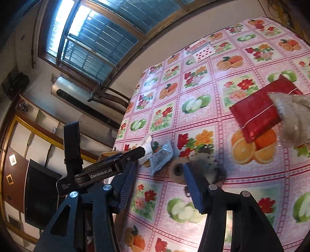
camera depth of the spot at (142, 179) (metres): 0.31
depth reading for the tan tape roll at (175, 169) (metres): 0.14
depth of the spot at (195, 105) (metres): 0.29
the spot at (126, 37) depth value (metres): 1.17
